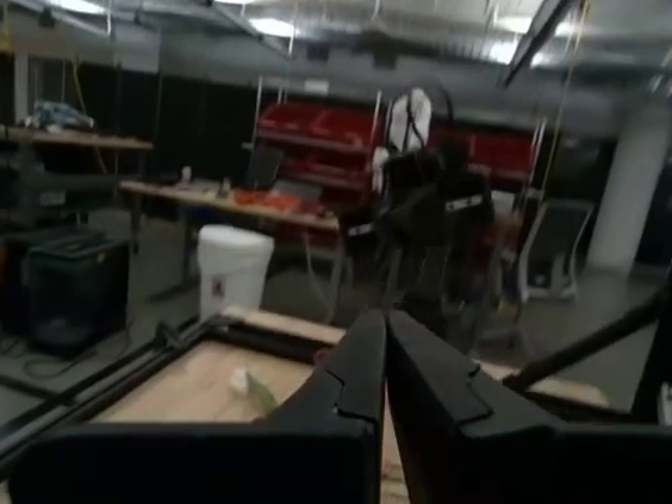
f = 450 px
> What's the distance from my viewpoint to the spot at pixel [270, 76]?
approx. 162.4 inches
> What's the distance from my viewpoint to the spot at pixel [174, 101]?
approx. 165.1 inches
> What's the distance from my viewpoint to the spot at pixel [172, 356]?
approx. 28.7 inches
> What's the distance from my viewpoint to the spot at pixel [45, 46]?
approx. 164.1 inches
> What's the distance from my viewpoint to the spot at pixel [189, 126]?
approx. 162.4 inches
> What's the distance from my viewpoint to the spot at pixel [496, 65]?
approx. 152.9 inches
